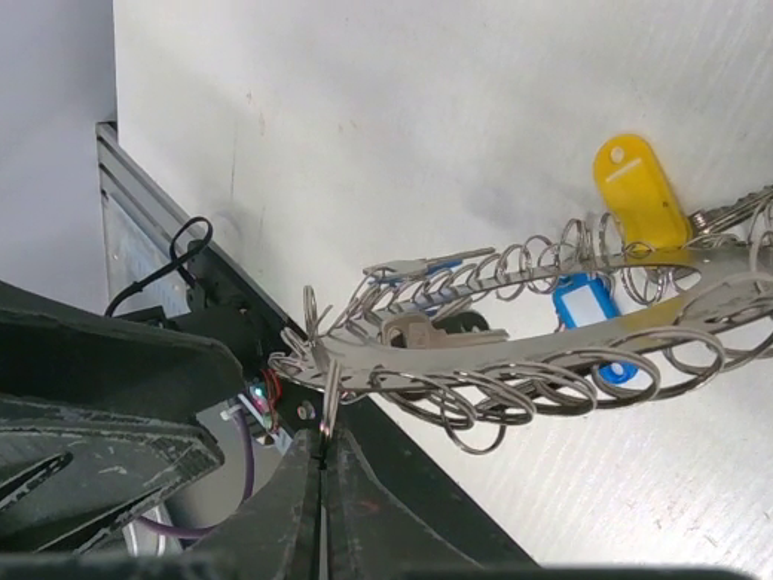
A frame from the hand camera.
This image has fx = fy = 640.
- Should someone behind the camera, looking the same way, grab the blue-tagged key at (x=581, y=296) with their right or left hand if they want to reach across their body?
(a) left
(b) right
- a
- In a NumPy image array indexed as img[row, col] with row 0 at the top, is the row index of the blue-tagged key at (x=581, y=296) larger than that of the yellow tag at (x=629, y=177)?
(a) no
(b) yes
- b
